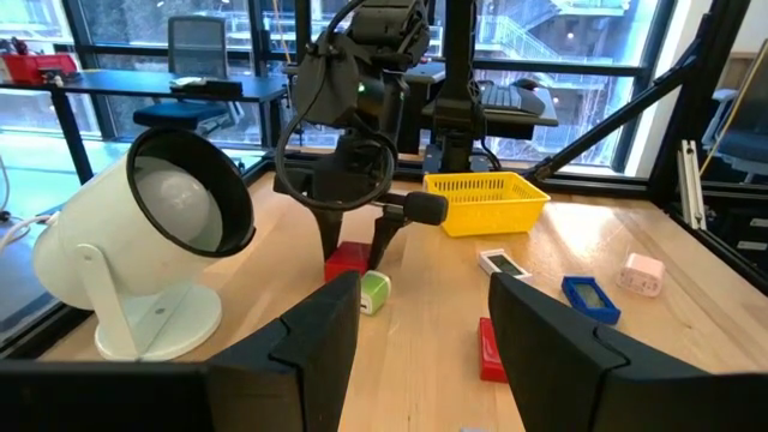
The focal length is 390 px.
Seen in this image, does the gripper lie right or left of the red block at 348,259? right
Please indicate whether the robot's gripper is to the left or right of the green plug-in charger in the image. right
